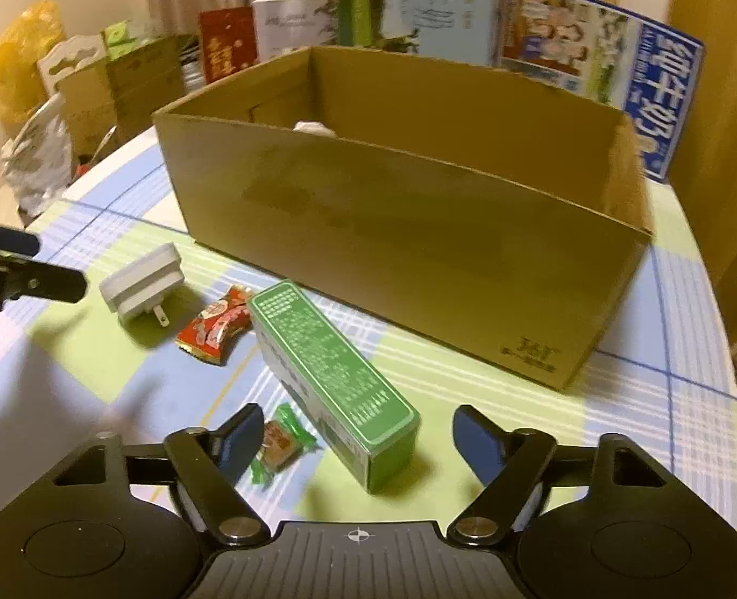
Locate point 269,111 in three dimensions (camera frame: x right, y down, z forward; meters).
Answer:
(-0.098, -0.190, 0.367)

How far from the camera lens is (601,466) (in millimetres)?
69

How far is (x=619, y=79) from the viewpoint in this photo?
0.394 metres

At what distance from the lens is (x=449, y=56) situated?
45.0 centimetres

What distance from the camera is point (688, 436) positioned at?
208 millimetres

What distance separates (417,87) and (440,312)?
24.5cm

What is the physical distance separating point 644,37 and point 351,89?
38.8 centimetres

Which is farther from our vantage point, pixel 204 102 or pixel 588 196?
pixel 588 196

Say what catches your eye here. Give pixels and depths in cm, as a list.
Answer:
- green carton [332, 373]: 18.8 cm

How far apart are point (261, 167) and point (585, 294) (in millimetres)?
200

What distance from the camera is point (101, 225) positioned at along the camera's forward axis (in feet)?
1.238

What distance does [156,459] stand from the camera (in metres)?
0.077

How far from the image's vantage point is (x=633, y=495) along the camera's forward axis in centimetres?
5.7

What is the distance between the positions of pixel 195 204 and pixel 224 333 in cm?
12.2

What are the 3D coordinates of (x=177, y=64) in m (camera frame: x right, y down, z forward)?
(-0.682, -0.859, 1.160)

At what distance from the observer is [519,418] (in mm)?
230

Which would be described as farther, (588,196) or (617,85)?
(617,85)

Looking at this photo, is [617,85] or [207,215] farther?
[617,85]
